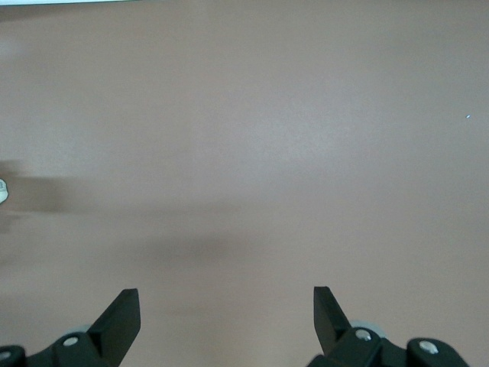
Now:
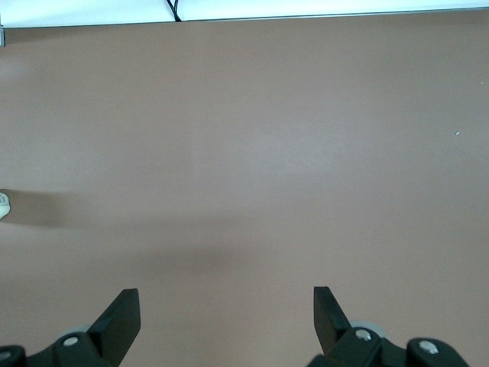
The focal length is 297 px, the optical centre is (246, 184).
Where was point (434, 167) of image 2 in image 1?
[442, 152]
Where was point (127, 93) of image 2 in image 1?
[124, 75]
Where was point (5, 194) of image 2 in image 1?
[2, 180]
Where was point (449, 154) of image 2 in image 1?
[458, 138]
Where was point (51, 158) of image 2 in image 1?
[48, 143]
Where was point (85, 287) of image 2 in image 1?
[86, 273]
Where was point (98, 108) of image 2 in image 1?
[95, 91]
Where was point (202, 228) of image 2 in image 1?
[203, 214]
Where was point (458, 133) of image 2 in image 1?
[468, 116]
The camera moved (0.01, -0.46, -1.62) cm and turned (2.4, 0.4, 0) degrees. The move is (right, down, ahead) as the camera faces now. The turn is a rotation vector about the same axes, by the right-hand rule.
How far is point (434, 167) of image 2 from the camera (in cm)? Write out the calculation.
Match in image 1: (442, 152)
Lens distortion: small
With the camera's turn undone = (442, 152) rotated by (-2.4, -0.4, 0) degrees = (438, 165)
Parallax in x = 438 - 434 = 4 px, too small to triangulate
Depth by eye ~ 64.0 cm
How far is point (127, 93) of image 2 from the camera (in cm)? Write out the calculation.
Match in image 1: (124, 75)
Lens distortion: small
With the camera's turn undone = (124, 75) rotated by (-2.4, -0.4, 0) degrees = (123, 89)
Parallax in x = 123 - 127 = -4 px, too small to triangulate
Depth by eye ~ 64.6 cm
